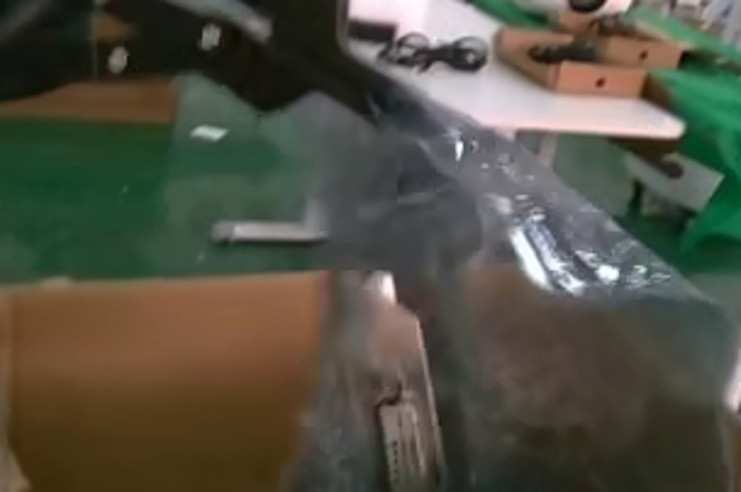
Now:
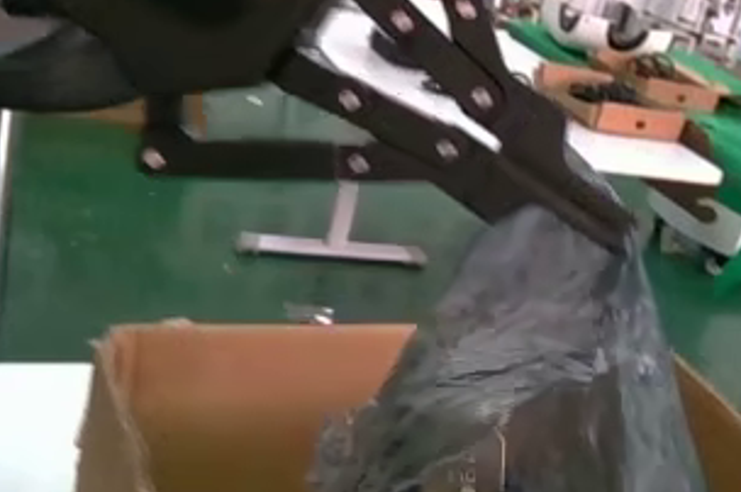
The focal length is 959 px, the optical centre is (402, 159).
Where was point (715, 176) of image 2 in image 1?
[677, 129]
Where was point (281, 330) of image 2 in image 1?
[170, 285]
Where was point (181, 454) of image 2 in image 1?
[76, 420]
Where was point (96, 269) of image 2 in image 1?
[69, 266]
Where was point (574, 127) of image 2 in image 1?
[533, 90]
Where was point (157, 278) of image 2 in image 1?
[131, 272]
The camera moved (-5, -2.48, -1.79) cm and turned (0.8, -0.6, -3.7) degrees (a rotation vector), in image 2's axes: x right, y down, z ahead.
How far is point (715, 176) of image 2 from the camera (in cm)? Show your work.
Match in image 1: (677, 129)
Lens distortion: small
With the camera's turn undone = (677, 129) rotated by (-0.8, 0.6, 3.7) degrees = (689, 160)
Disparity in x = 689 - 715 = -26 px
Pixels from centre = 689 - 402 = 287 px
Depth = (focal length * move right - pixels from centre * move ahead) / disparity = (959 * (-5) - 287 * (-1.79)) / (-26) = (-4795 - (-513.73)) / (-26) = -4281.27 / (-26) = 164.7 cm
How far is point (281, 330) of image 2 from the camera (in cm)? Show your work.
Match in image 1: (170, 285)
Lens distortion: small
With the camera's turn undone = (170, 285) rotated by (-0.8, 0.6, 3.7) degrees = (172, 283)
Disparity in x = 172 - 281 = -109 px
Pixels from centre = 172 - 402 = -230 px
Depth = (focal length * move right - pixels from centre * move ahead) / disparity = (959 * (-5) - (-230) * (-1.79)) / (-109) = (-4795 - 411.7) / (-109) = -5206.7 / (-109) = 47.8 cm
